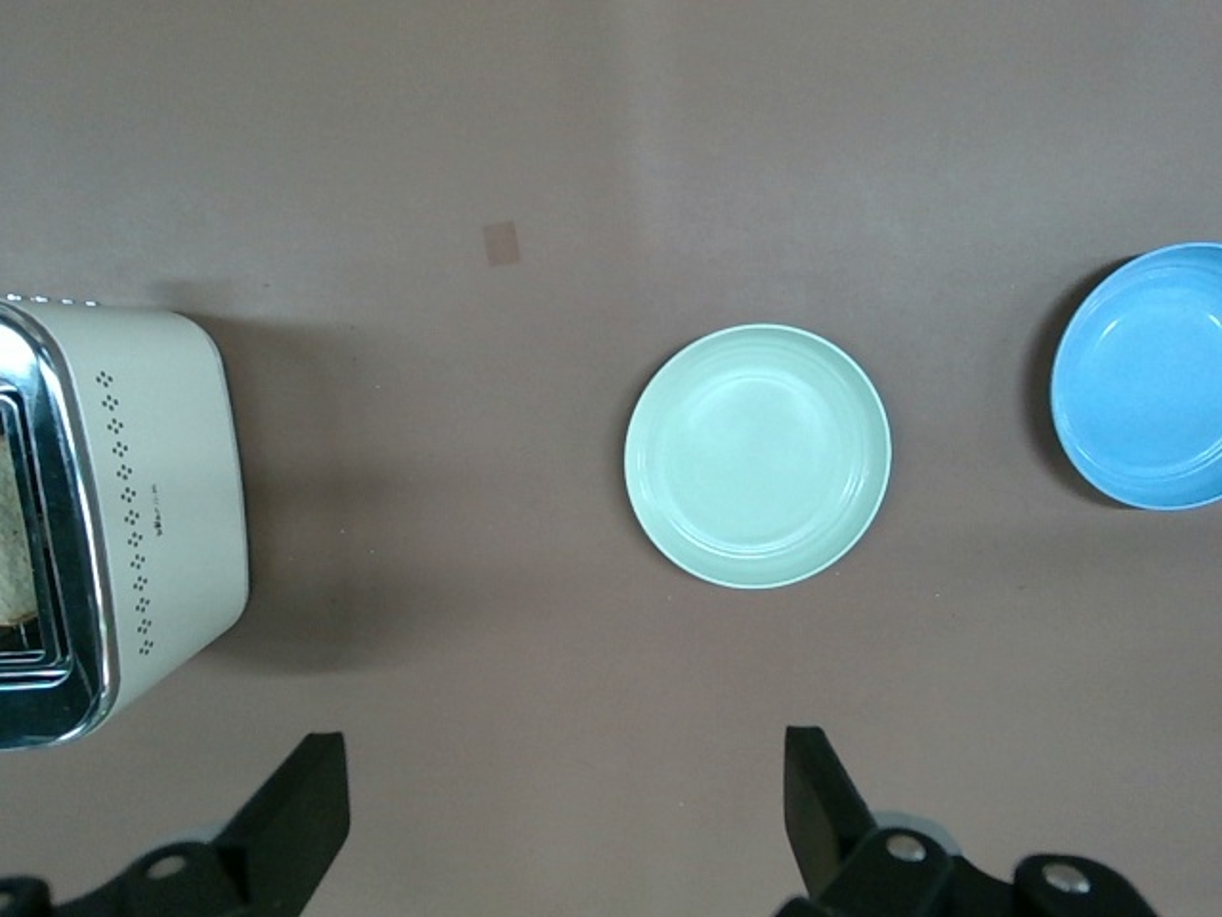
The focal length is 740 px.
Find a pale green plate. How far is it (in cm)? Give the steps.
Position in the image: (757, 457)
Endpoints: (625, 456), (890, 456)
Span in pixels = 890 - 625 = 265 px
Real span ≈ 19.8 cm
Depth = focal length * real span / span in pixels = 740 * 19.8 / 265 = 55.3 cm
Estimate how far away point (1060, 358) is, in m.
0.544
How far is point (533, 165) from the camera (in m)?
0.533
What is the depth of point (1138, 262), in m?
0.527
